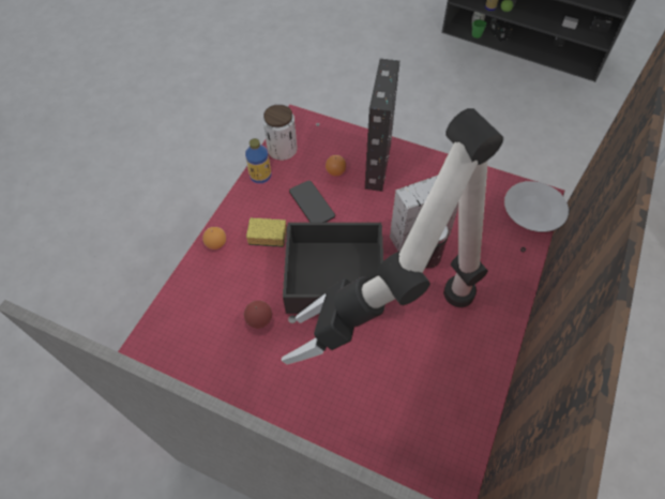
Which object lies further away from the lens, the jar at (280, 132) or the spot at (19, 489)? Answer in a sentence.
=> My answer is the spot at (19, 489).
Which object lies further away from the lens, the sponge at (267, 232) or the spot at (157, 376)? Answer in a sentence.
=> My answer is the sponge at (267, 232).
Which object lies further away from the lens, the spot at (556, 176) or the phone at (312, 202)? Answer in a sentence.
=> My answer is the spot at (556, 176).
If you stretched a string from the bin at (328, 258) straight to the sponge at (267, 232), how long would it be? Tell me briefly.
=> Best guess: 18cm.
